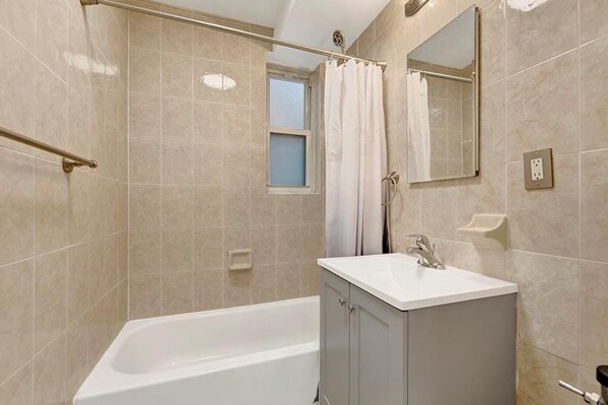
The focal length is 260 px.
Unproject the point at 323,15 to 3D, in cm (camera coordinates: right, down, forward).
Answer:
(13, -124, 176)

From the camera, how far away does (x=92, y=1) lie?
117 cm

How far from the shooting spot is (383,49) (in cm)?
172

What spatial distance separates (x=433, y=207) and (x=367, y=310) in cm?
69

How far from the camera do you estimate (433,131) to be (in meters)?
1.34

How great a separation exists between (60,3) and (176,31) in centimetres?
108

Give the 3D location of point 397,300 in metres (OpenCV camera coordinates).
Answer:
(0.28, 0.30, 0.78)

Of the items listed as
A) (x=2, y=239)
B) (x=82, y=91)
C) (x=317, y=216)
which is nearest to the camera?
(x=2, y=239)

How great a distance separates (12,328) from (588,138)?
5.54 feet

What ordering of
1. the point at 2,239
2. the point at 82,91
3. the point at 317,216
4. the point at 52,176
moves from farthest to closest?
the point at 317,216, the point at 82,91, the point at 52,176, the point at 2,239

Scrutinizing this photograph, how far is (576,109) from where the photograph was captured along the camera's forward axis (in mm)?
778

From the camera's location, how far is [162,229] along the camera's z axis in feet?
6.21

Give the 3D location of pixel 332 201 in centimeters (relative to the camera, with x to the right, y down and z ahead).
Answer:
(18, -1, 161)

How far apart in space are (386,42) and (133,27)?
171cm

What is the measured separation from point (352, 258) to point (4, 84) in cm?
139

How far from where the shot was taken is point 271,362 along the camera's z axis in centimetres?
132

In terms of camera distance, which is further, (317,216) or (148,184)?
(317,216)

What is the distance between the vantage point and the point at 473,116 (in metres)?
1.10

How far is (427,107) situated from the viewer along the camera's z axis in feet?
4.50

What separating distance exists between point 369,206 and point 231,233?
3.54ft

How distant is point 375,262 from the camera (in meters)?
1.38

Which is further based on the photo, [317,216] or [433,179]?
[317,216]
